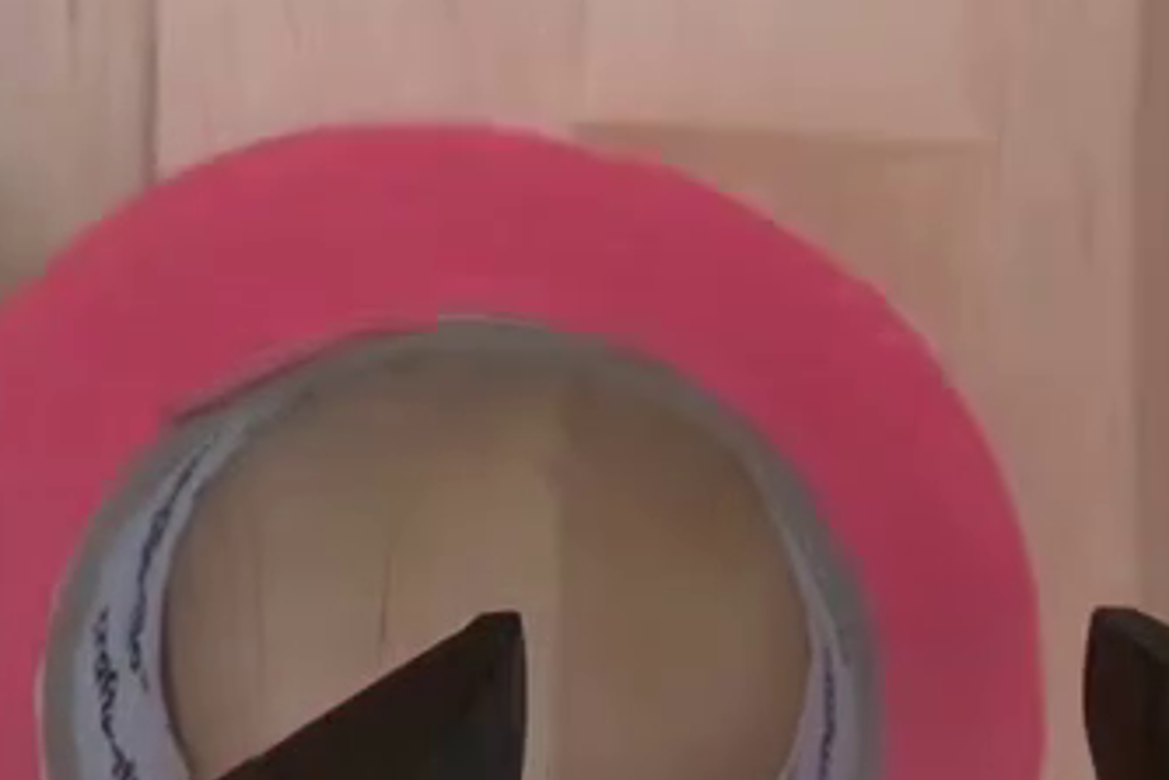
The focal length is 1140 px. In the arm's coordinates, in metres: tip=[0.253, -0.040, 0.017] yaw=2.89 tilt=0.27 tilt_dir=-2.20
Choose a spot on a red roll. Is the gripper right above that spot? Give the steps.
Red roll: pixel (439, 585)
Where the gripper would land: (796, 627)
Offset right in the picture ≈ -0.040 m
Offset up in the picture ≈ 0.001 m
Picture right, in the arm's axes = (cos(yaw), sin(yaw)) = (cos(2.89), sin(2.89)) = (-0.969, 0.249)
Picture up, in the arm's axes = (-sin(yaw), cos(yaw)) = (-0.249, -0.969)
Move = offset right × picture right + offset up × picture up = -0.040 × (-0.969, 0.249) + 0.001 × (-0.249, -0.969) = (0.039, -0.011) m
New position = tip + move = (0.253, -0.040) + (0.039, -0.011) = (0.292, -0.051) m
Length of the move = √(0.039² + (-0.011)²) = 0.041 m
Lined up (within 0.02 m)? 0.041 ≥ 0.02, so no
